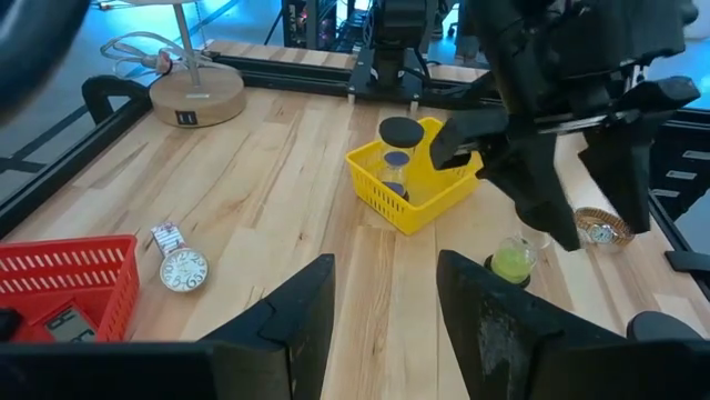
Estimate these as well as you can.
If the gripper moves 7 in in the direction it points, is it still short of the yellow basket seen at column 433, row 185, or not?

yes

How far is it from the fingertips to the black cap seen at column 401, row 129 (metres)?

0.280 m

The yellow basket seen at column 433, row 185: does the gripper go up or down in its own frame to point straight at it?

down

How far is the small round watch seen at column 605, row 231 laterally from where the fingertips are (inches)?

right: 10.5 in

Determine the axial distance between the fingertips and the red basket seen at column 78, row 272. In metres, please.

0.178 m

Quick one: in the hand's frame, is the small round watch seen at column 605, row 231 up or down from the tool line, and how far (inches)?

down: 4.3 in

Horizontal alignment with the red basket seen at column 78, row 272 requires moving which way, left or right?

left

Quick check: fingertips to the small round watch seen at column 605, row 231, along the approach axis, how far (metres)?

0.268 m

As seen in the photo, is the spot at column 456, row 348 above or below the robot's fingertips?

below

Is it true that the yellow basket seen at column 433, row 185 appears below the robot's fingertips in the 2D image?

no

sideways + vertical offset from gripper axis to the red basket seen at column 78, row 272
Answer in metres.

left: 0.258 m, down: 0.110 m

